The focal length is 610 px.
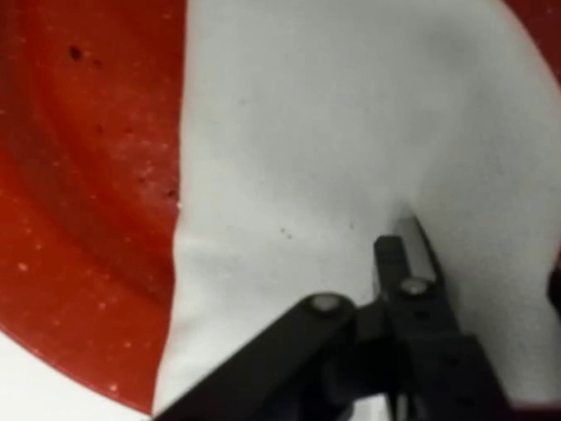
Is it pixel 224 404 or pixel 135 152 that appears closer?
pixel 224 404

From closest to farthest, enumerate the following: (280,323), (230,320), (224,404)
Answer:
(224,404), (280,323), (230,320)

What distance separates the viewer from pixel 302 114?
162 millimetres

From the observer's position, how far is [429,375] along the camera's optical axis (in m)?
0.090

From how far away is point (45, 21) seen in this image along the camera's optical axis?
0.175 meters

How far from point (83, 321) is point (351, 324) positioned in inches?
4.48

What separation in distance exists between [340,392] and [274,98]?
80 millimetres

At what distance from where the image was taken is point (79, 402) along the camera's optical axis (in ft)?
0.849

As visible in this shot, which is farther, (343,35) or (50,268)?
(50,268)

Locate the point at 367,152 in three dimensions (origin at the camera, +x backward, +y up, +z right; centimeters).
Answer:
(-16.0, 1.5, 2.3)

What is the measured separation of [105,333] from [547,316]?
0.137 m

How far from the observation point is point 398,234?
0.500 ft

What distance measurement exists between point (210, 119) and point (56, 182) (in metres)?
0.056

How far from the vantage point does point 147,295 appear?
8.07 inches

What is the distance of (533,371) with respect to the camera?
0.398ft

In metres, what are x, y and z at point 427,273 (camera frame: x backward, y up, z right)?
(-0.129, -0.014, 0.032)

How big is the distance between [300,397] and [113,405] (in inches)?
6.94

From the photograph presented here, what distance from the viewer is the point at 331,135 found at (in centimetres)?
16.2

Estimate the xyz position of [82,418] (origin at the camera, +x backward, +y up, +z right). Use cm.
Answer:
(-26.2, -8.5, -8.0)

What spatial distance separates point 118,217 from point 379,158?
9.0cm

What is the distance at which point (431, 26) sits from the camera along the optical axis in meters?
0.142

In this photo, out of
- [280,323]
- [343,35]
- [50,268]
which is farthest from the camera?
[50,268]

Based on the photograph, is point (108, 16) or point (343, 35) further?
point (108, 16)
